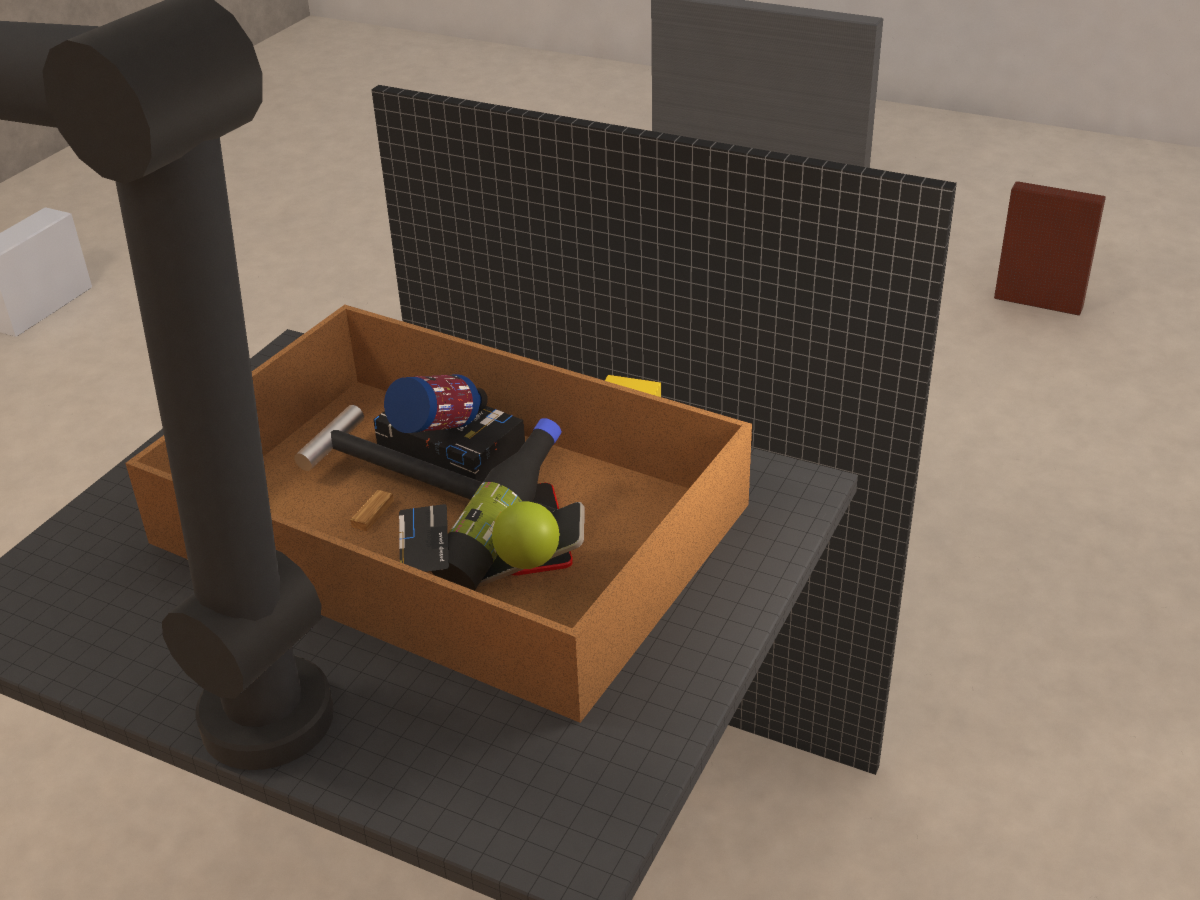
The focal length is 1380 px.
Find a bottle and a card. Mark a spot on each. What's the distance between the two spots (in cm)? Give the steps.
Bottle: at (433, 403), depth ≈ 160.8 cm
Card: at (424, 538), depth ≈ 153.4 cm
Gap in the image plane ≈ 15.2 cm
Depth gap = 160.8 - 153.4 = 7.4 cm
Total distance = √(gap in the image plane² + depth gap²) = √(15.2² + 7.4²) = 16.9 cm
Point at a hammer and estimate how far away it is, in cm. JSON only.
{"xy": [381, 456], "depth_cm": 170.6}
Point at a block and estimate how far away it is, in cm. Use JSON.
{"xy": [372, 510], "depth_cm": 166.4}
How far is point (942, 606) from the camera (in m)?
2.787
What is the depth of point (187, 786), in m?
2.473
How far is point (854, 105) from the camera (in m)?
3.964
